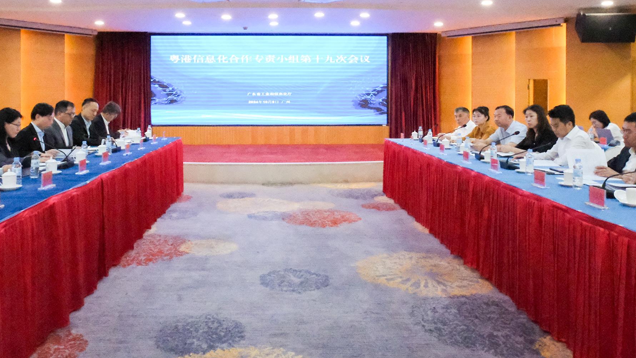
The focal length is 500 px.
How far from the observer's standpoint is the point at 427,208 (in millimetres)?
4873

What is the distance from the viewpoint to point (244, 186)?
7.18 m

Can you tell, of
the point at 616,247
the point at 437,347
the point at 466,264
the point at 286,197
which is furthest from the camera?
the point at 286,197

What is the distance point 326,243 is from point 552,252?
2017 mm

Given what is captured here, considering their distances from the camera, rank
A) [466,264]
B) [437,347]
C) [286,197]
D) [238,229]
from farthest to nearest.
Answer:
[286,197] → [238,229] → [466,264] → [437,347]

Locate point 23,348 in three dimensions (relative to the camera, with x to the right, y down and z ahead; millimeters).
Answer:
(-1350, 752, 2327)

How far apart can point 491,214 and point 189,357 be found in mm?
2117

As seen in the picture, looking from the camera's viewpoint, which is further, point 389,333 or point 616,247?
point 389,333

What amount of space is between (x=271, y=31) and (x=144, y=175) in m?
5.73

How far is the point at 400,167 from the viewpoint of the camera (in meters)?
5.94

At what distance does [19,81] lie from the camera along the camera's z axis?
8079 mm

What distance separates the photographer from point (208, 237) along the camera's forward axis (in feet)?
14.9

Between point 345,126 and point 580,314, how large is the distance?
26.8ft

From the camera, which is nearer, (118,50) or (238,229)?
(238,229)

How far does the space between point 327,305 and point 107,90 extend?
8391 millimetres

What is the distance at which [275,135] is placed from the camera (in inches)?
405

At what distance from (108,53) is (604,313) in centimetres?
967

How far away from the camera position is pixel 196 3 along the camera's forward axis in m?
6.48

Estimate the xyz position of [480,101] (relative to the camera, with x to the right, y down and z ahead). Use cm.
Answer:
(314, -160, 1003)

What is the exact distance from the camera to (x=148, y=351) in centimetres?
253

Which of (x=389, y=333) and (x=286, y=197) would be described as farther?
(x=286, y=197)

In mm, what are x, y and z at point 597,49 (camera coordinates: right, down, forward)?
(4411, -2124, 8140)

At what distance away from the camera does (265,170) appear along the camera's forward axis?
7418mm
